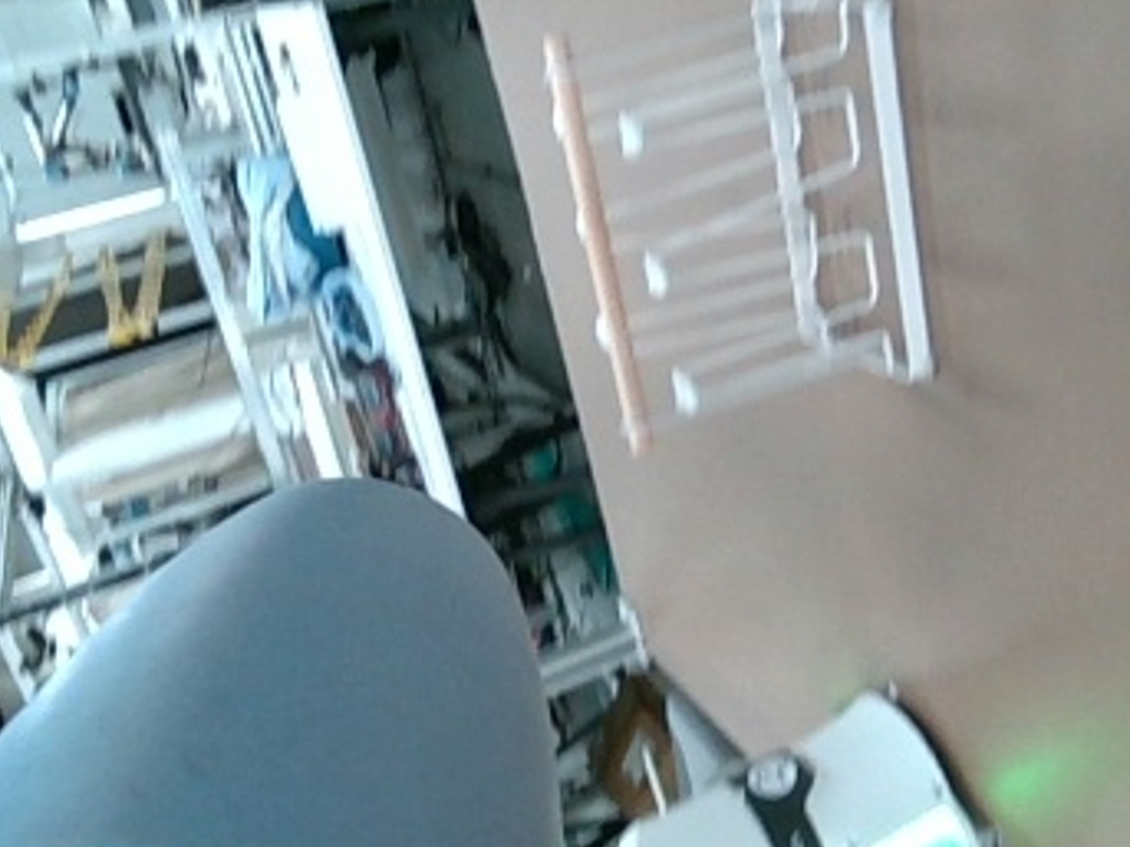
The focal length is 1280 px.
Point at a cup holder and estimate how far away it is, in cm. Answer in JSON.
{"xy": [746, 219], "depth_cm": 96.3}
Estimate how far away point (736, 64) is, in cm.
89.3
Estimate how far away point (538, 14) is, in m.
1.255
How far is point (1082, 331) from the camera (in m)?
0.662
